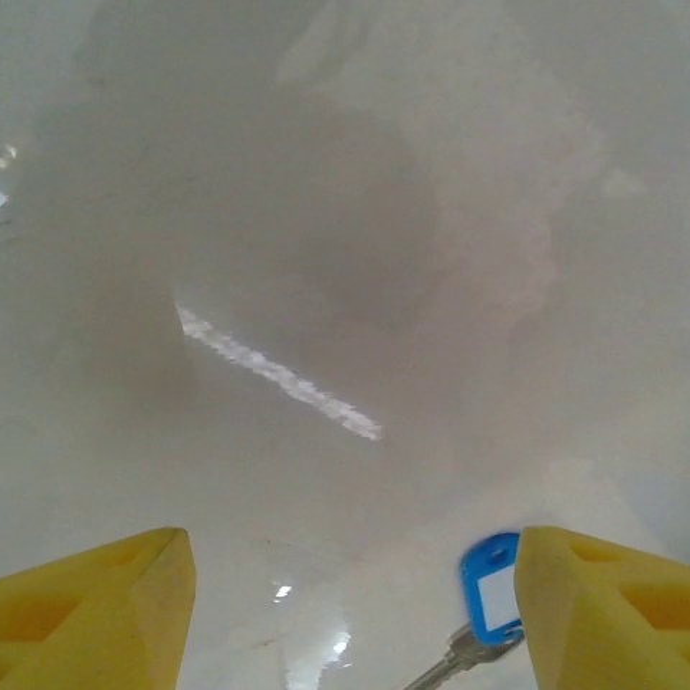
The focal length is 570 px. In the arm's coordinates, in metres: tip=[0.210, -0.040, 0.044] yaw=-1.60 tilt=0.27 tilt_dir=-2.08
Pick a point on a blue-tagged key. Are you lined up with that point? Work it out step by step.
Blue-tagged key: at (486, 567)
Going straight down, the gripper lands at: (319, 435)
Gap right in the image ~ 0.044 m
Gap up in the image ~ -0.057 m
Image right, in the arm's axes = (cos(yaw), sin(yaw)) = (cos(-1.60), sin(-1.60)) = (-0.029, -1.000)
Image up, in the arm's axes = (-sin(yaw), cos(yaw)) = (1.000, -0.029)
Move = gap right * image right + gap up * image up = 0.044 * (-0.029, -1.000) + (-0.057) * (1.000, -0.029) = (-0.058, -0.042) m
Goal = tip + move = (0.210, -0.040) + (-0.058, -0.042) = (0.152, -0.082) m
Distance to move = sqrt((-0.058)**2 + (-0.042)**2) = 0.072 m
Lined up (within 0.02 m)? 0.072 >= 0.02, so no
